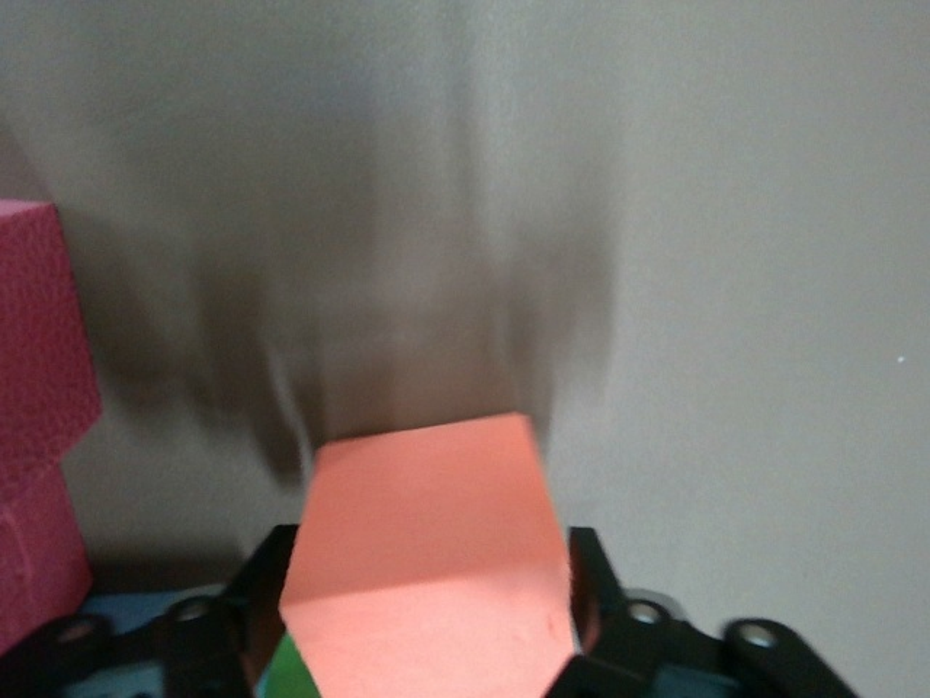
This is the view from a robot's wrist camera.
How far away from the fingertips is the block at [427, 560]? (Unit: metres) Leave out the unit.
0.049
